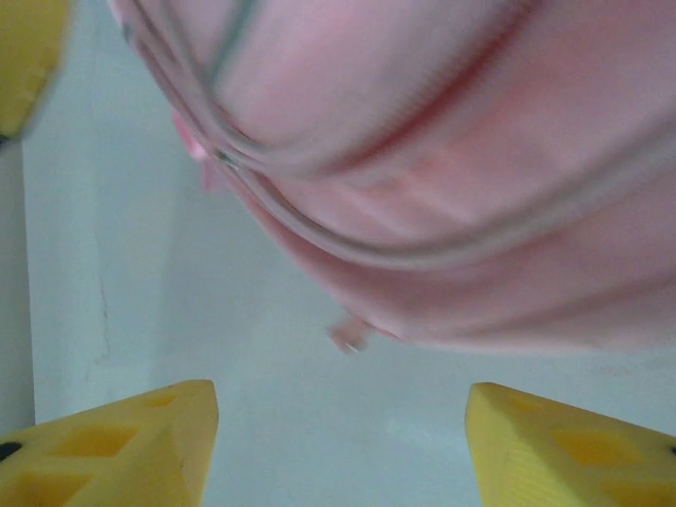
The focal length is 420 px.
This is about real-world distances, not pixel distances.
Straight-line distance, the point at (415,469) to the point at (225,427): 16 cm.
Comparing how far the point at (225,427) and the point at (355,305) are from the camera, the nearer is the point at (355,305).
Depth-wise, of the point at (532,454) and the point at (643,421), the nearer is the point at (532,454).
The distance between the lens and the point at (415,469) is 23 cm.
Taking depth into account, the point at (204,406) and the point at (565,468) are 7 cm apart.
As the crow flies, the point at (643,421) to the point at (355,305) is 13 cm.
